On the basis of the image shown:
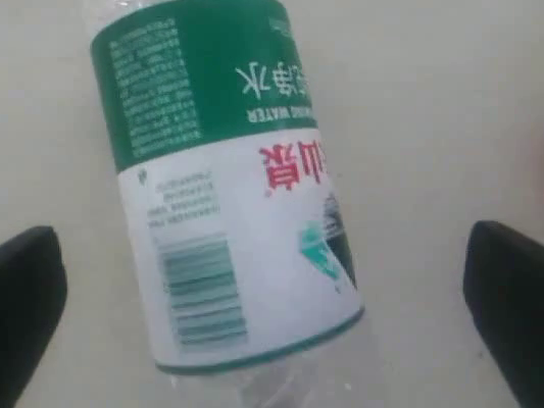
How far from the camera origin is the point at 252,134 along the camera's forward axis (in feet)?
0.421

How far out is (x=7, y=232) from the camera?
184 millimetres

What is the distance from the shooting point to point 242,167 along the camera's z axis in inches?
5.00

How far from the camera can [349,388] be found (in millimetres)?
189

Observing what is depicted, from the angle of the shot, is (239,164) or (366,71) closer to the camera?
(239,164)

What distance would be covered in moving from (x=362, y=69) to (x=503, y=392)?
0.133 m

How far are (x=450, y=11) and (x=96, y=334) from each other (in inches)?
7.42

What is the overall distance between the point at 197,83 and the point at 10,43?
108 millimetres

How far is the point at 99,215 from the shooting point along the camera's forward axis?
0.188 metres

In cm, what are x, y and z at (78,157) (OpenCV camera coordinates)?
(-7.3, -1.8, 18.9)

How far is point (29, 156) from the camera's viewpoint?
0.615 ft

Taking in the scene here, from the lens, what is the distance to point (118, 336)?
18.4 centimetres

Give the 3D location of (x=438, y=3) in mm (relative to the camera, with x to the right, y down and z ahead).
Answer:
(70, -84, 208)

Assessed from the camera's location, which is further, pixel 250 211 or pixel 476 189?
pixel 476 189

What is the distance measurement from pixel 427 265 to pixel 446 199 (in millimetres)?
27

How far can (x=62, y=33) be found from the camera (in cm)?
19.3

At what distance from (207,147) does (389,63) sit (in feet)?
0.358

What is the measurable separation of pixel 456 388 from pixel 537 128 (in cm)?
10.7

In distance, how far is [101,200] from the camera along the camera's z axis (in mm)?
188

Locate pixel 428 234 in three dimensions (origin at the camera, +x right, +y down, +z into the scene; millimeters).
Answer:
(61, 11, 198)
